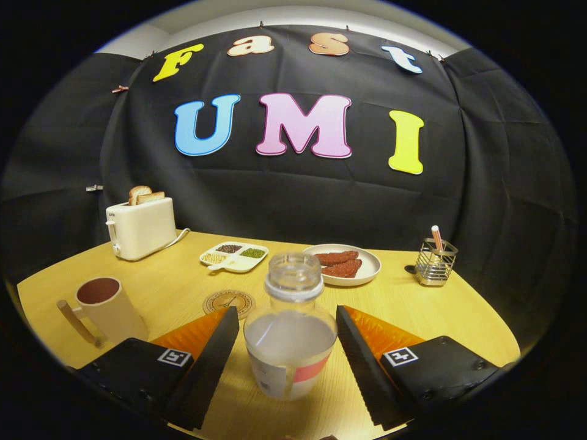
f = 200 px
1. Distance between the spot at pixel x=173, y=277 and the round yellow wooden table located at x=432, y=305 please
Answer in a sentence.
It comes to 533 millimetres.
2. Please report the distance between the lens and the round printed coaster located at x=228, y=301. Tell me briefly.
About 293 millimetres.
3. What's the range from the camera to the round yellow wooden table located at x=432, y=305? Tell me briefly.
Close to 276 millimetres.
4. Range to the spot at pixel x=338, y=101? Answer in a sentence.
I'd estimate 621 millimetres.
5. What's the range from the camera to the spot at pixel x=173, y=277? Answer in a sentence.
I'd estimate 361 millimetres.
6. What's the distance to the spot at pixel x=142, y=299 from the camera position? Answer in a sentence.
The camera is 267 millimetres from the spot at pixel x=142, y=299.
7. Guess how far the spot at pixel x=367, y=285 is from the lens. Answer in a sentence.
Its depth is about 364 millimetres.
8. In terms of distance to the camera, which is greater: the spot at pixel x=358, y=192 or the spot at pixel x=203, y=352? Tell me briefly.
The spot at pixel x=358, y=192, by depth.
